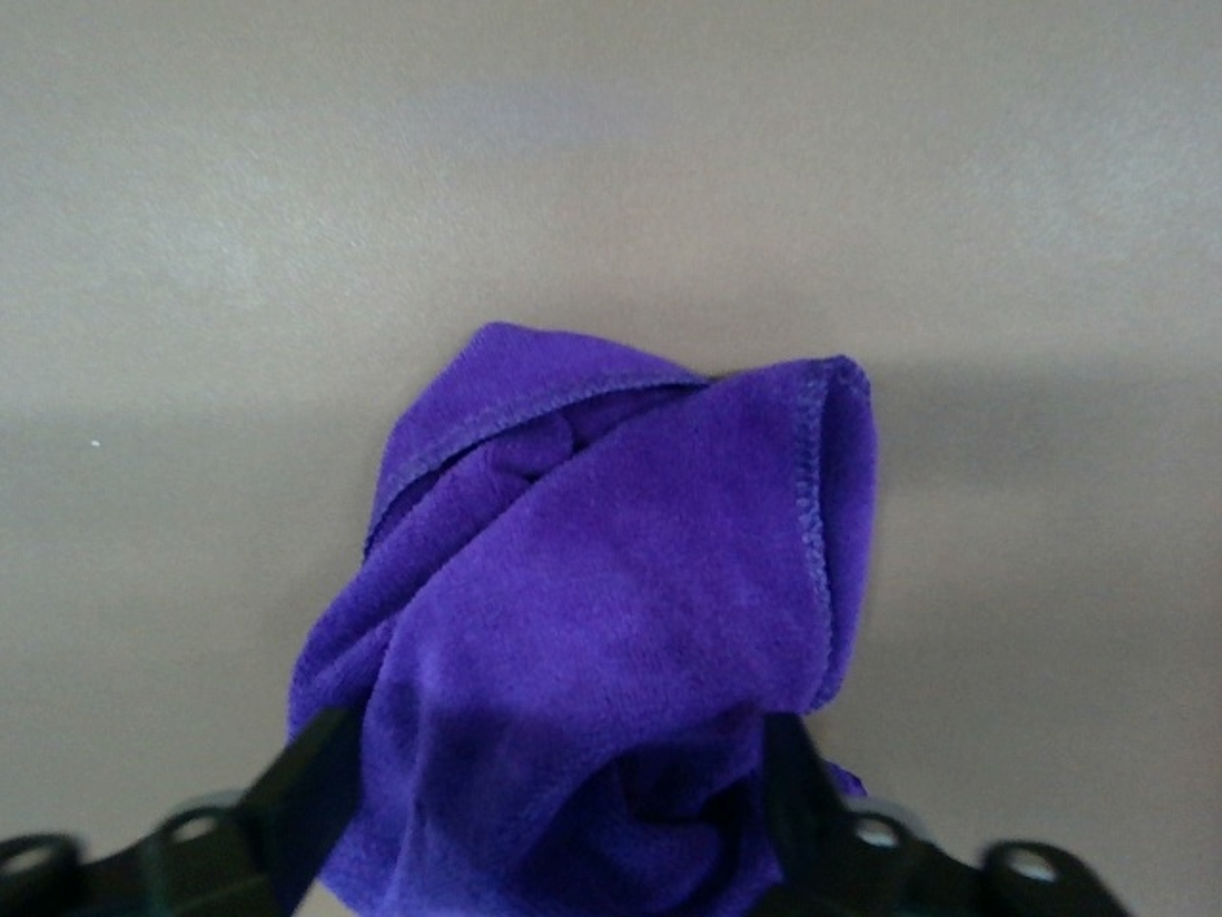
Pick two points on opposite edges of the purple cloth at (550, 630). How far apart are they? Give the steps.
True size: about 12.4 cm
Endpoints: (329, 609), (846, 659)
Apparent size = sqrt((846 - 329)^2 + (659 - 609)^2) = 519 px
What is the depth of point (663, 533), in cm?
16.3
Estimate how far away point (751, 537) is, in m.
0.169
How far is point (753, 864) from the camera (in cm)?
15.9
